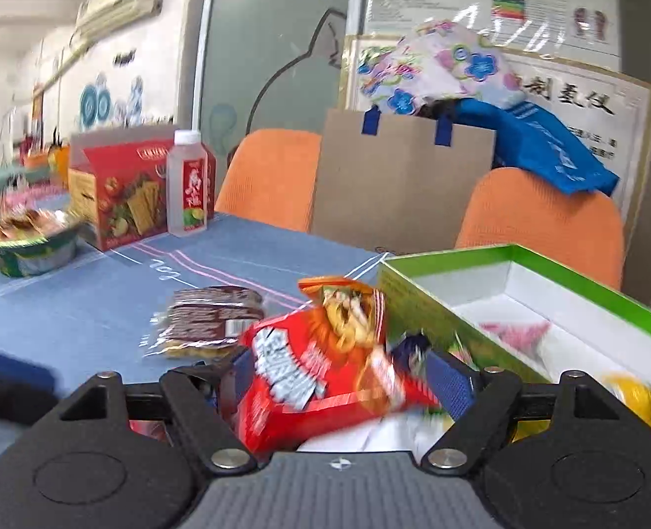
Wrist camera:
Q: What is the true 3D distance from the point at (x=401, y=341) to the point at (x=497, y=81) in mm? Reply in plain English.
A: The segment joining the point at (x=401, y=341) and the point at (x=497, y=81) has a length of 800 mm.
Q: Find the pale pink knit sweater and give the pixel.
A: No pale pink knit sweater in view, so I can't say.
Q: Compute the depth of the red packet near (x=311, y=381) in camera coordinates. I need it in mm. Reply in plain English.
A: Seen from the camera, the red packet near (x=311, y=381) lies at a depth of 187 mm.
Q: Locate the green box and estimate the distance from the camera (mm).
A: (x=603, y=306), 303 mm
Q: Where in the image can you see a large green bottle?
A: There isn't a large green bottle in this view.
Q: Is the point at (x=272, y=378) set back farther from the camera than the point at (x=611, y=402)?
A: Yes.
